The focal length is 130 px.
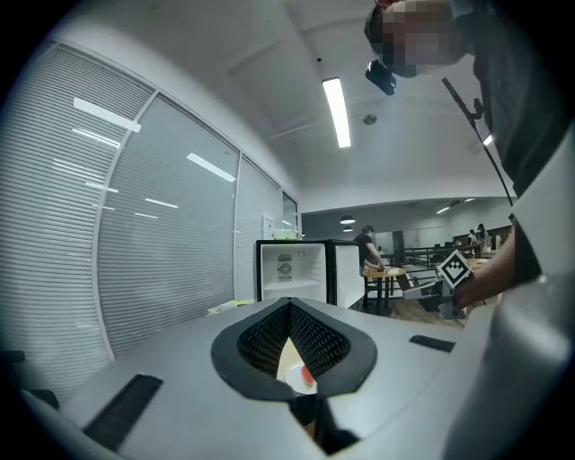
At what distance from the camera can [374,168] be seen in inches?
104.96

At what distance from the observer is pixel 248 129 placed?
5.486 feet

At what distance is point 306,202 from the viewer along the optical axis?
331.9cm

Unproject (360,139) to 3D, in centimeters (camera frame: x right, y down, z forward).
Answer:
(165.1, -206.7, 247.2)

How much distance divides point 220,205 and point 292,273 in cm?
92.7

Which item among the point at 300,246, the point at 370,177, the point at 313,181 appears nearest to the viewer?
the point at 300,246

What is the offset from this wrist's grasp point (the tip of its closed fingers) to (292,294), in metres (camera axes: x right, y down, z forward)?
(0.032, 0.383, 0.794)

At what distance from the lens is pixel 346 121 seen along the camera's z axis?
147.4 centimetres

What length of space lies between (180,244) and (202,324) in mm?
1082

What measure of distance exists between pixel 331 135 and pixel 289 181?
1361 mm

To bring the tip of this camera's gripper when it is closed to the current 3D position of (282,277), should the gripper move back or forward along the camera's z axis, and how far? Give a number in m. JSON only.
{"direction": "forward", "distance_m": 0.789}

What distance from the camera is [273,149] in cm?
232.9

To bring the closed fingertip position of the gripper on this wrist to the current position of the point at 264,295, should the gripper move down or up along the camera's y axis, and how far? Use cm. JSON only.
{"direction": "down", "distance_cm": 36.3}

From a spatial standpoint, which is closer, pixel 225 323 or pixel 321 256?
pixel 225 323

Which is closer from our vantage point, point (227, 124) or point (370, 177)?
point (227, 124)

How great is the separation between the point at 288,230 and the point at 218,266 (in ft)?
2.618

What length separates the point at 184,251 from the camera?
88.2 cm

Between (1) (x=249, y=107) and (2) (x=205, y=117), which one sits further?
(1) (x=249, y=107)

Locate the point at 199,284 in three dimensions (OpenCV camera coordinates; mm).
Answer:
(-706, 422, 947)

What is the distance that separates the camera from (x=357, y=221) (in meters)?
3.569

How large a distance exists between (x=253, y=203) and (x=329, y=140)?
230.9 centimetres

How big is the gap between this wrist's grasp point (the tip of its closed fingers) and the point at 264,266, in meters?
0.801

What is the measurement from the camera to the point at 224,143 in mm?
1285

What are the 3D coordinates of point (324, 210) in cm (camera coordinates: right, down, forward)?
(90.6, -51.1, 314.8)

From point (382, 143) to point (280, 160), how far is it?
7.946 feet

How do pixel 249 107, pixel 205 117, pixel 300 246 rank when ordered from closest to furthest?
pixel 300 246 < pixel 205 117 < pixel 249 107

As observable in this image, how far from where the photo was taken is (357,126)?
2.121 metres
